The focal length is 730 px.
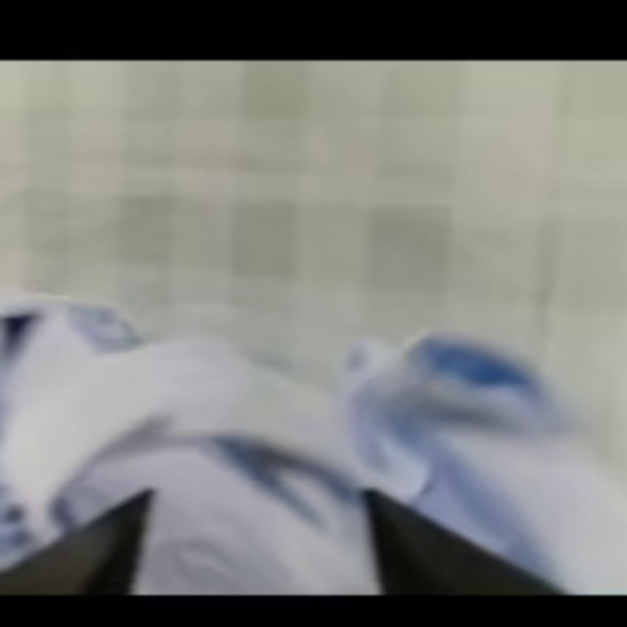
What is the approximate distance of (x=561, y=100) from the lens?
0.331 meters

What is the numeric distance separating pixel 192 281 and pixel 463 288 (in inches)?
5.88

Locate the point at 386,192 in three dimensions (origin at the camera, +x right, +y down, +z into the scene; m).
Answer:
(0.035, -0.058, 0.362)

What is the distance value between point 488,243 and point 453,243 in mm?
16

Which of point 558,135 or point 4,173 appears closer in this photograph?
point 558,135

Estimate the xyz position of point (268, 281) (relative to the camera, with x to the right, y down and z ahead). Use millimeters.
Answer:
(-24, -17, 388)

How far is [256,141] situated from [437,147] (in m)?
0.096

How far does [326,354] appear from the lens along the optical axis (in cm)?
37.7

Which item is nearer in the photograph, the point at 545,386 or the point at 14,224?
the point at 545,386

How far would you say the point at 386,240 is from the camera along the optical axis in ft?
1.187

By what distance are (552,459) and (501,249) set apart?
9.7 centimetres

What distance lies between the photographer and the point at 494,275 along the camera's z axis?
34.2 cm

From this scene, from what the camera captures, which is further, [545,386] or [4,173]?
[4,173]

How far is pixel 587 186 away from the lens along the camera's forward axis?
327mm

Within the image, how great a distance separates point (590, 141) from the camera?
327 millimetres

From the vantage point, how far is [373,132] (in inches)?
14.33

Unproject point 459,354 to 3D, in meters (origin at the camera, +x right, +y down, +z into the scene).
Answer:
(0.068, 0.020, 0.347)

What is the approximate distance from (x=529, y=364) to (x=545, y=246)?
52 millimetres

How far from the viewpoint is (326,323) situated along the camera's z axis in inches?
14.78

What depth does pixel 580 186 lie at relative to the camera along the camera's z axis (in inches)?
12.90

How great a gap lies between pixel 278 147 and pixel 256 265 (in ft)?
0.202
